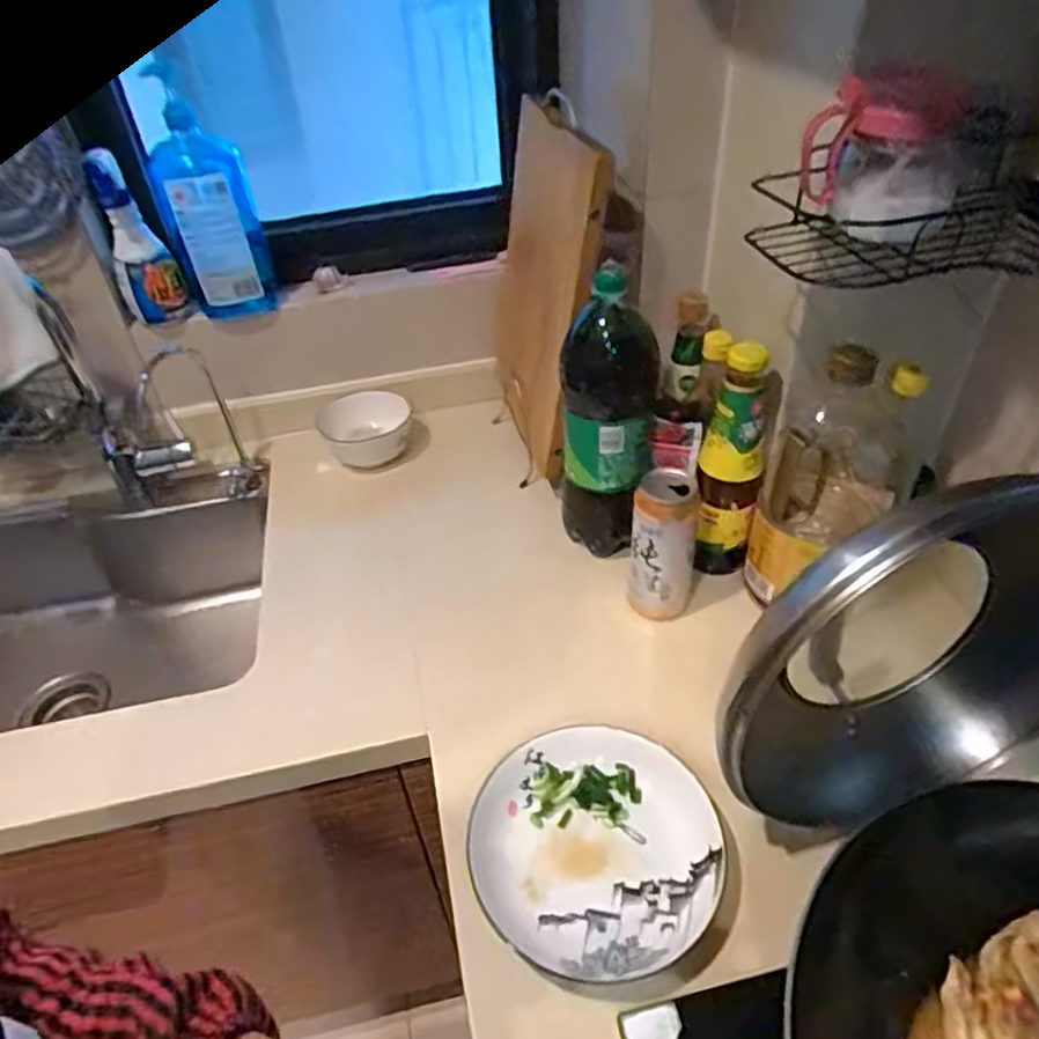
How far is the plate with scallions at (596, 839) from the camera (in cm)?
59.3
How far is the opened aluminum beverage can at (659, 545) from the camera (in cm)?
74.6
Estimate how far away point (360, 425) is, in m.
0.961
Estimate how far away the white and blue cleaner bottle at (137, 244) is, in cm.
83.2
